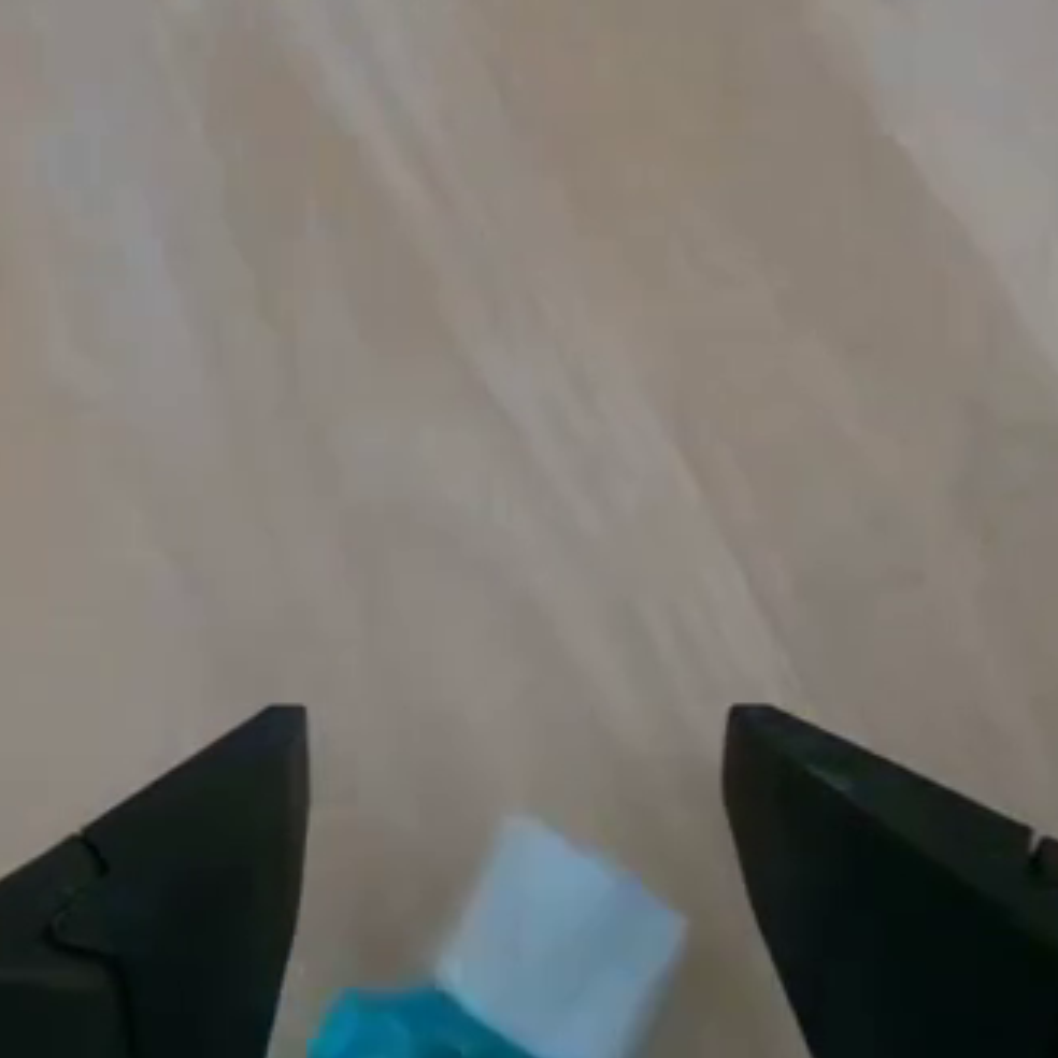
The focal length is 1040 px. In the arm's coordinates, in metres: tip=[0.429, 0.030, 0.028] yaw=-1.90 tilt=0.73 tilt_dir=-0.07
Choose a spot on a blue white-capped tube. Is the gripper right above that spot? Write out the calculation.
Blue white-capped tube: pixel (488, 998)
Where the gripper would land: (540, 776)
Gap right in the picture ≈ -0.007 m
Gap up in the picture ≈ -0.027 m
Picture right, in the arm's axes = (cos(yaw), sin(yaw)) = (cos(-1.90), sin(-1.90)) = (-0.323, -0.946)
Picture up, in the arm's axes = (-sin(yaw), cos(yaw)) = (0.946, -0.323)
Move = gap right × picture right + gap up × picture up = -0.007 × (-0.323, -0.946) + (-0.027) × (0.946, -0.323) = (-0.023, 0.015) m
Goal = tip + move = (0.429, 0.030) + (-0.023, 0.015) = (0.406, 0.045) m
Distance to move = √((-0.023)² + 0.015²) = 0.027 m
Lined up (within 0.02 m)? 0.027 ≥ 0.02, so no
